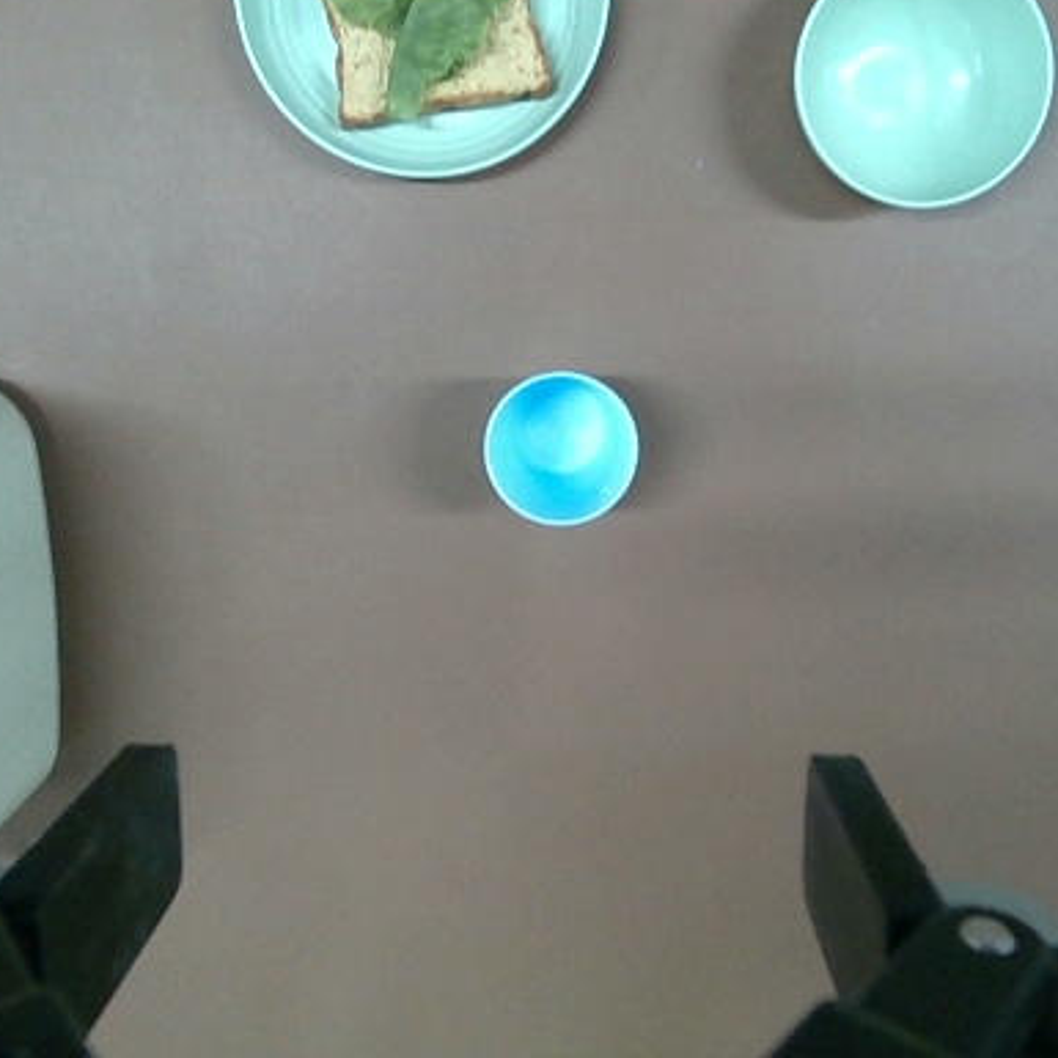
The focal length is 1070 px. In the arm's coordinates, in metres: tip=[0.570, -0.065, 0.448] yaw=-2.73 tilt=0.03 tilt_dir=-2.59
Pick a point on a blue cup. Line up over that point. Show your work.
Blue cup: pixel (561, 438)
Going straight down, the gripper lands at: (521, 455)
Offset right in the image ~ 0.023 m
Offset up in the image ~ 0.008 m
Image right, in the arm's axes = (cos(yaw), sin(yaw)) = (cos(-2.73), sin(-2.73)) = (-0.916, -0.400)
Image up, in the arm's axes = (-sin(yaw), cos(yaw)) = (0.400, -0.916)
Move = offset right * image right + offset up * image up = 0.023 * (-0.916, -0.400) + 0.008 * (0.400, -0.916) = (-0.018, -0.017) m
Goal = tip + move = (0.570, -0.065) + (-0.018, -0.017) = (0.552, -0.082) m
Length of the move = sqrt((-0.018)**2 + (-0.017)**2) = 0.025 m
Already lined up (within 0.02 m)? 0.025 >= 0.02, so no
